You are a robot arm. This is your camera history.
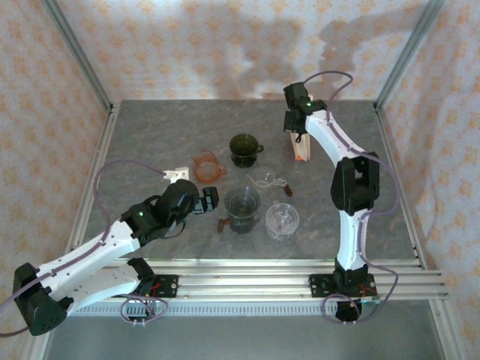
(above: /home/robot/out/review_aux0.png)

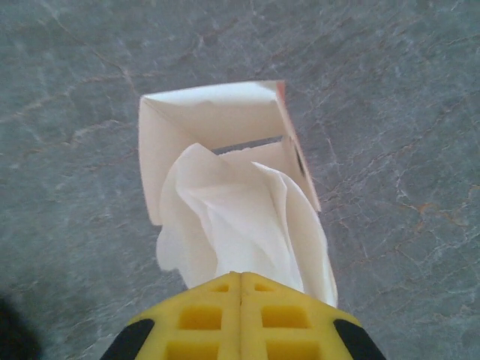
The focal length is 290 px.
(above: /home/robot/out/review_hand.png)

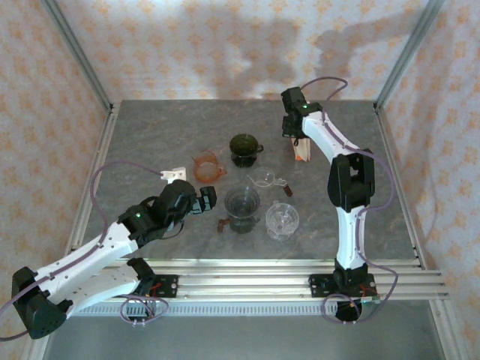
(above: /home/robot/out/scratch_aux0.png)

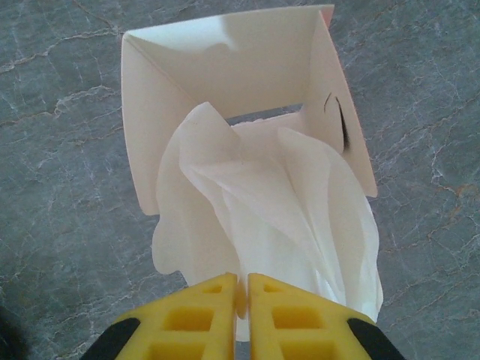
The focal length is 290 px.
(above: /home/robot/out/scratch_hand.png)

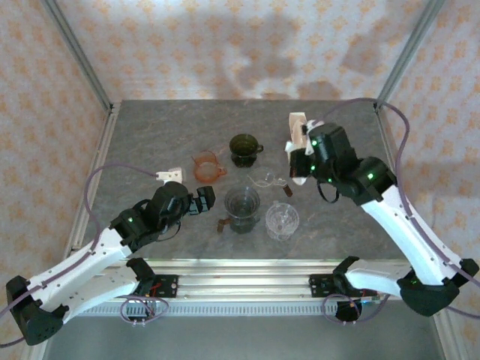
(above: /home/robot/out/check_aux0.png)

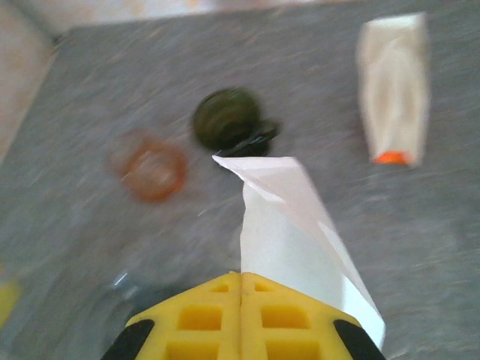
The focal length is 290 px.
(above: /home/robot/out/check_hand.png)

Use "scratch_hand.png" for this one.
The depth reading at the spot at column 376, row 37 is 8 inches.
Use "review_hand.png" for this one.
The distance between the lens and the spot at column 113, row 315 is 8 inches.
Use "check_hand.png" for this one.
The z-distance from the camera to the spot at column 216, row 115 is 17 inches.
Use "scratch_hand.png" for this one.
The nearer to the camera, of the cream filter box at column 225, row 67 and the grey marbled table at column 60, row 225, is the cream filter box.
